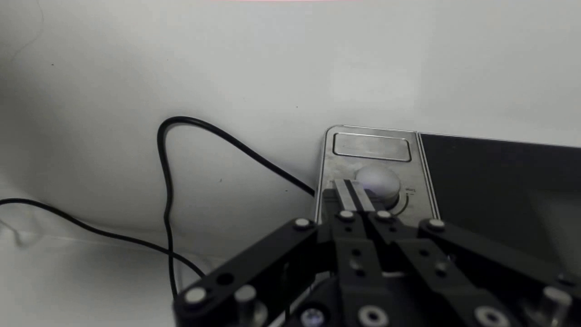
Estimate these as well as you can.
Tell me the distance between the camera and the point at column 243, row 186.

roughly 376 mm

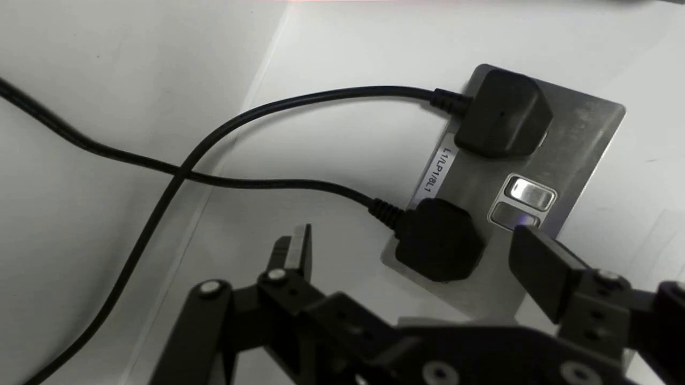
Tell me the distance between the camera and the metal wall socket plate at column 580, row 125.

roughly 209 mm

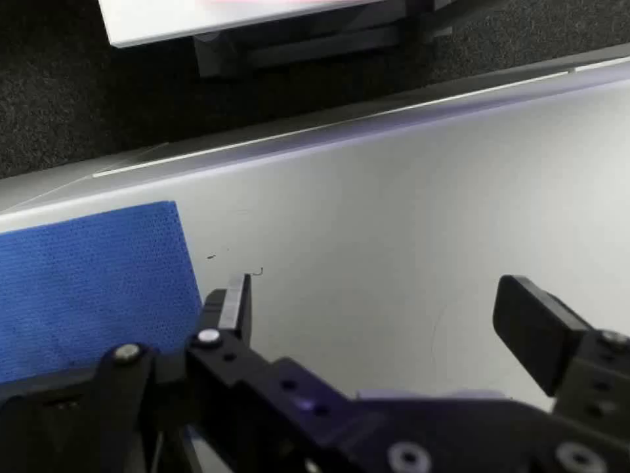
Tell me the distance between the camera and the blue cloth at column 33, row 282.

roughly 311 mm

